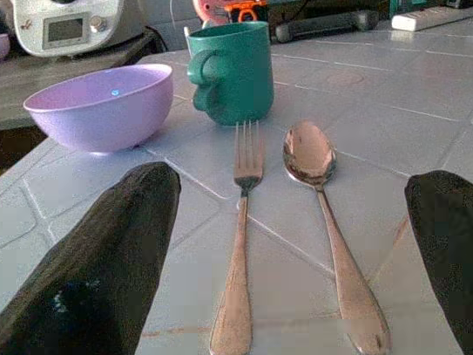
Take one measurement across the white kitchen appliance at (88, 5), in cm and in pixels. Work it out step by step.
Physical span ≈ 29.4 cm
Edges: (14, 14), (136, 0)
Span in the image = √((136 - 14)² + (14 - 0)²) = 123 px
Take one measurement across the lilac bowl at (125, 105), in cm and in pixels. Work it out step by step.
Physical span ≈ 11.8 cm
Edges: (40, 127), (172, 94)
Span in the image = √((172 - 40)² + (127 - 94)²) = 136 px
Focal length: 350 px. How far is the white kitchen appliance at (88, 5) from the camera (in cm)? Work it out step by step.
Distance from the camera = focal length × physical span / span in the image = 350 × 29.4 / 123 = 83.7 cm
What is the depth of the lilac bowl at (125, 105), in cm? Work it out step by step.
Distance from the camera = focal length × physical span / span in the image = 350 × 11.8 / 136 = 30.4 cm
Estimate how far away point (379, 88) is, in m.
0.401
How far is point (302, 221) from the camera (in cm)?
21.9
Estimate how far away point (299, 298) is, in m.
0.170
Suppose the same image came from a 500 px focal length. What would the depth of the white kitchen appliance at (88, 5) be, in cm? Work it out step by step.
Distance from the camera = focal length × physical span / span in the image = 500 × 29.4 / 123 = 119.5 cm
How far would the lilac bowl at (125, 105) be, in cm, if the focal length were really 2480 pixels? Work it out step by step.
Distance from the camera = focal length × physical span / span in the image = 2480 × 11.8 / 136 = 215.2 cm
